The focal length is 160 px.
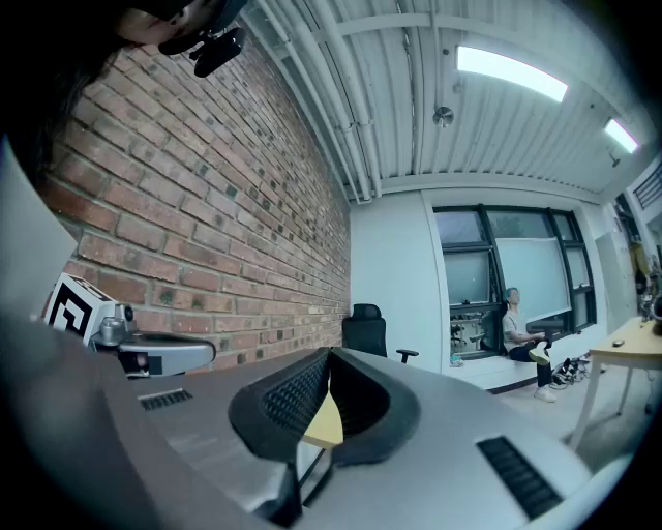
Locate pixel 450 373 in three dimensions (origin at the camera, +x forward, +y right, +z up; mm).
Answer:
(1296, 1319, -1138)

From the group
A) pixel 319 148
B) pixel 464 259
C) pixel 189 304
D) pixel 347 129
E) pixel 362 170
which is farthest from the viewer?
pixel 464 259

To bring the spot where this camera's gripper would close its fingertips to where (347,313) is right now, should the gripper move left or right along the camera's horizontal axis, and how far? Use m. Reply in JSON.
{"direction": "right", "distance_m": 0.176}

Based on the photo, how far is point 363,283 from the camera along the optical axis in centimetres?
189.1

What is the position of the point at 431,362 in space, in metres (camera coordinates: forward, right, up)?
(1.391, 1.096, -1.008)

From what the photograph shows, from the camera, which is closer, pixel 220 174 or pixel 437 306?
pixel 220 174

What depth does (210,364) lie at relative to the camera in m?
0.324

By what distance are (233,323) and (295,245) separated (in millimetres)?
482

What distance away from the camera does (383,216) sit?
200.8 cm

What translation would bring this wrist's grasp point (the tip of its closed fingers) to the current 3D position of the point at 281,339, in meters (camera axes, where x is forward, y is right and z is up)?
(0.531, -0.213, -0.247)

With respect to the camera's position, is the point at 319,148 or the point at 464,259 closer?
the point at 319,148

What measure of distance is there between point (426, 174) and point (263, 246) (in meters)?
2.412

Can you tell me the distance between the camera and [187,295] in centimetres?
29.8

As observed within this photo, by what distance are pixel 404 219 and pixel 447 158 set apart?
1.050m

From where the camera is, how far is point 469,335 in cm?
166.9

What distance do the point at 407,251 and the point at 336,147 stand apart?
1.381m

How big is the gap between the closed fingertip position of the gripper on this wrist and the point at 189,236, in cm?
42.8

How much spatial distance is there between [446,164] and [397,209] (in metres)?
0.974

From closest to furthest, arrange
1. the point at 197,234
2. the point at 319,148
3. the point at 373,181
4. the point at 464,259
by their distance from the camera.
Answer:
the point at 197,234 → the point at 319,148 → the point at 373,181 → the point at 464,259

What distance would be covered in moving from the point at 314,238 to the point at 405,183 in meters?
1.764

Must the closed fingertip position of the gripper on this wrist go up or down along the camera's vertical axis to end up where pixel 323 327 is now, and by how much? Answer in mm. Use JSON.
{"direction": "down", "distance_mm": 347}

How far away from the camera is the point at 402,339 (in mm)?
1572

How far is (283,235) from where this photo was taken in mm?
701

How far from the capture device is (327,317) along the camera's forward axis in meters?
1.150

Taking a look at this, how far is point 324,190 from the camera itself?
122.7cm

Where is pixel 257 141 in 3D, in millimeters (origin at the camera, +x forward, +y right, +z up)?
(507, -314, 545)
